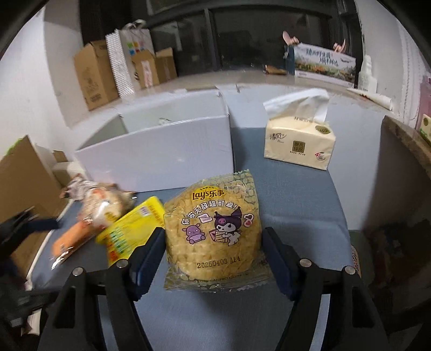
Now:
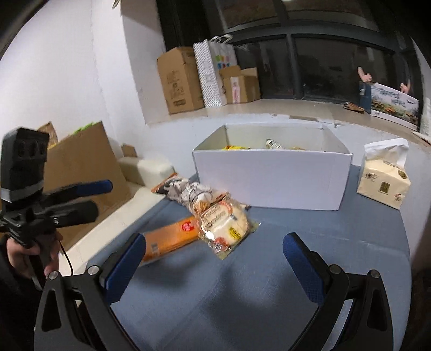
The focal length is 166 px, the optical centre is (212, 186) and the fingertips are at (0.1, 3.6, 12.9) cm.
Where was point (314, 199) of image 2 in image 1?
[198, 172]
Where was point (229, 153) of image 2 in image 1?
[109, 143]
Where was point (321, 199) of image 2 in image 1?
[207, 171]
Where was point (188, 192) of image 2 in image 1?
[82, 191]
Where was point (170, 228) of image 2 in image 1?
[74, 227]
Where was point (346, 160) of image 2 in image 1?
[221, 123]
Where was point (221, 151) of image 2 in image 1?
[101, 143]
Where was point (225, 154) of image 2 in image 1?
[106, 145]
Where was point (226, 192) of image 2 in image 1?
[112, 183]
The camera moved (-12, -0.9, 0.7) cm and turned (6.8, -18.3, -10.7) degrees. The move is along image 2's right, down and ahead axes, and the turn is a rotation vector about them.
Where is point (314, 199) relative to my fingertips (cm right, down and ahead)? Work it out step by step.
Same point in image 1: (198, 172)
Lens distortion: too large to triangulate
Depth ≈ 25.9 cm
Right of the camera ≈ 18.4 cm
Down from the camera ≈ 2.4 cm
Offset = (right, down, depth) - fingertips = (18.4, 2.4, 25.9) - (0.1, 3.6, 12.9) = (18.3, -1.2, 13.0) cm
Is that point where the fingertips would close? no
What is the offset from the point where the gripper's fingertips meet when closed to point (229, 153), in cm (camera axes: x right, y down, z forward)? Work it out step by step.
Same point in image 1: (109, 143)
Lens distortion: too large to triangulate
Depth ≈ 27.0 cm
Right of the camera = (x - centre x) * depth / focal length = (229 - 212) * 27.0 / 166 = 2.8 cm
Down from the camera = (y - centre y) * depth / focal length = (153 - 186) * 27.0 / 166 = -5.4 cm
Offset = (right, down, depth) - fingertips = (2.8, -5.4, 27.0) - (0.1, 3.6, 12.9) = (2.7, -9.0, 14.1) cm
Is that point where the fingertips would close? no
